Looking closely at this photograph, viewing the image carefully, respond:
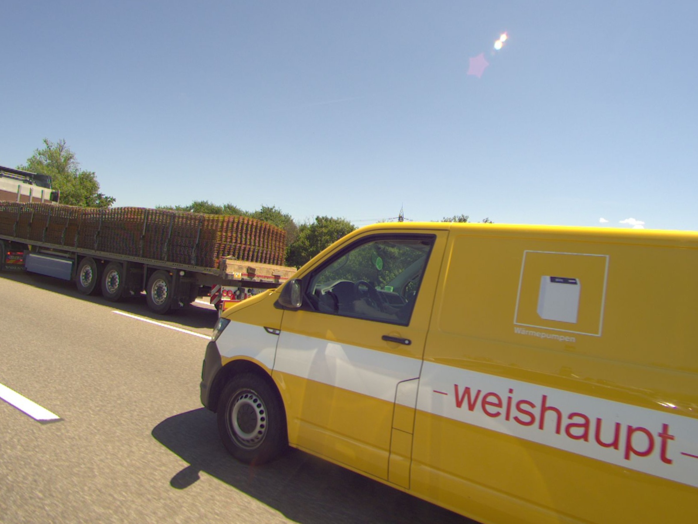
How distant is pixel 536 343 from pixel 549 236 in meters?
0.58

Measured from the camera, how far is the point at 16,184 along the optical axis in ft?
54.2

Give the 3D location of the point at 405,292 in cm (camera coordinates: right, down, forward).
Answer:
(35, 18, 267)

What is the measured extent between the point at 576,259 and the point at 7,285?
14.7 metres

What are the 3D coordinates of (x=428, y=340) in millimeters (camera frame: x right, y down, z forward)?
(470, 445, 2517)

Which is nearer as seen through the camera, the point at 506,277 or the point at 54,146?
the point at 506,277

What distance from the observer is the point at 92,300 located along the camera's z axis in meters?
11.3

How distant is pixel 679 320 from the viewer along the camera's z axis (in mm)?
1991

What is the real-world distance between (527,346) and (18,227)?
17.0 m

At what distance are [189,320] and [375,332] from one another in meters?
8.01

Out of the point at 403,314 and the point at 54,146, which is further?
the point at 54,146

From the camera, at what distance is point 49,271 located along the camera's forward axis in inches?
520

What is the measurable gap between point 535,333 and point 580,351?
0.31 metres

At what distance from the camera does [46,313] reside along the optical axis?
8.58 metres

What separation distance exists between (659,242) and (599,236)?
0.87ft

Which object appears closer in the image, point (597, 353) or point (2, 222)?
point (597, 353)

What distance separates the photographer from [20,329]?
689 cm

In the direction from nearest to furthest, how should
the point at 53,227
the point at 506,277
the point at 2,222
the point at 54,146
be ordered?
the point at 506,277 → the point at 53,227 → the point at 2,222 → the point at 54,146

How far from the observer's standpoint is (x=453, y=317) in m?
2.98

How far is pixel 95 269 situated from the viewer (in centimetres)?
1190

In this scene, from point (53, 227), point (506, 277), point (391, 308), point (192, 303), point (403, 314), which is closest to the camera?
point (403, 314)

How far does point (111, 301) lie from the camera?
38.0 ft

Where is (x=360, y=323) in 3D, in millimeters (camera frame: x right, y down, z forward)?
(81, 389, 2826)
